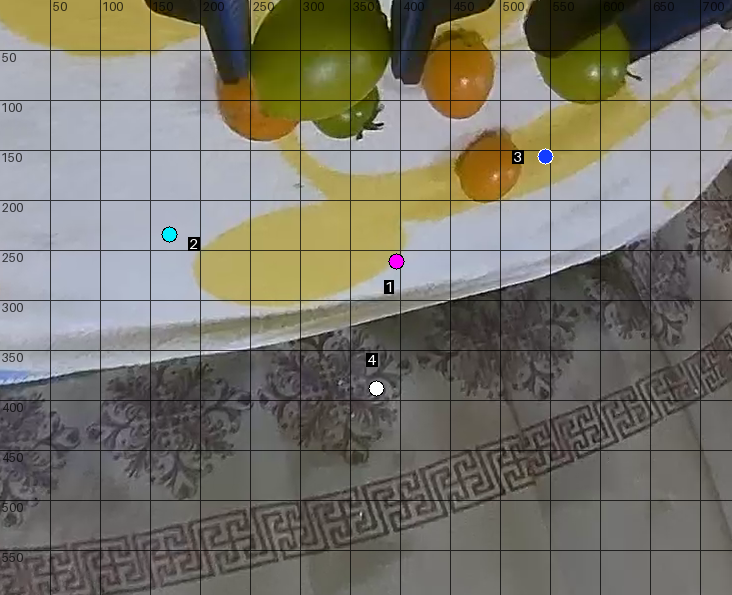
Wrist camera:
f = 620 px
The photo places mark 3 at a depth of 0.391 meters.
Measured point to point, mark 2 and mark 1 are 0.189 meters apart.
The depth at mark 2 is 0.348 meters.
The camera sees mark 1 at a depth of 0.477 meters.
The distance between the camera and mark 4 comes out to 0.570 meters.
